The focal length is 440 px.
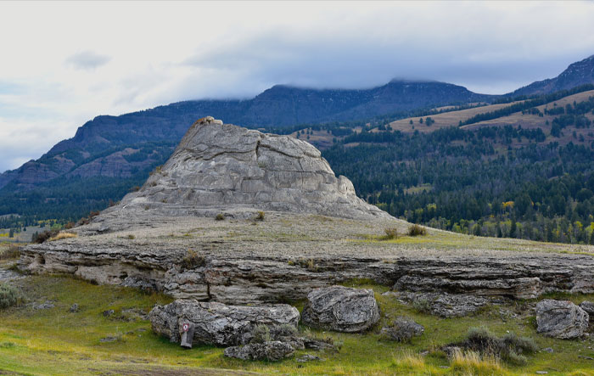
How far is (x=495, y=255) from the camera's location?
28.8 metres

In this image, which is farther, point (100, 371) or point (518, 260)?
point (518, 260)

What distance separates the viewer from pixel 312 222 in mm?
46938

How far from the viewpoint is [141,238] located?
37.1 metres

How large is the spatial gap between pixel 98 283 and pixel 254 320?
16837mm

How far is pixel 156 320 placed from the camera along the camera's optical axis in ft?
82.4

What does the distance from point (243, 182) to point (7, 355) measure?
1580 inches

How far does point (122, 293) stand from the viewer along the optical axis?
3191 centimetres

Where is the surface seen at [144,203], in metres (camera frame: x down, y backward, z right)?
(1.86, -54.03, -18.57)

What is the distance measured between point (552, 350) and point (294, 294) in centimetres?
1392

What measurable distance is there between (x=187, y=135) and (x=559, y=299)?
57393 millimetres

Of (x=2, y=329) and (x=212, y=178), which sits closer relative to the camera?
(x=2, y=329)

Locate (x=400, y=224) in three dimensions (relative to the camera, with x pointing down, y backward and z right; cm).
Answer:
(425, -5166, 1202)

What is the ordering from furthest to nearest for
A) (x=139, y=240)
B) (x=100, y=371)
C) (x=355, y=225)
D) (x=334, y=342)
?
(x=355, y=225) > (x=139, y=240) > (x=334, y=342) > (x=100, y=371)

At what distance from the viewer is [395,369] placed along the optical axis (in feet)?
61.5

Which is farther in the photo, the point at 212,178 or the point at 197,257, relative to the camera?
the point at 212,178

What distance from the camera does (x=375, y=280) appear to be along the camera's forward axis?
2803 cm

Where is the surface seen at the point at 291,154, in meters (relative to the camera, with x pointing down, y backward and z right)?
(-4.68, -61.06, -0.76)

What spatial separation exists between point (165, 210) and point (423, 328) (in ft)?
120

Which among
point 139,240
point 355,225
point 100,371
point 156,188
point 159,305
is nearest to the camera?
point 100,371

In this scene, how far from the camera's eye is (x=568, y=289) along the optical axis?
2477 centimetres

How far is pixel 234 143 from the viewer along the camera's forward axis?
6203cm

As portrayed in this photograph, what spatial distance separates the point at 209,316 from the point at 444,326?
12.4 meters
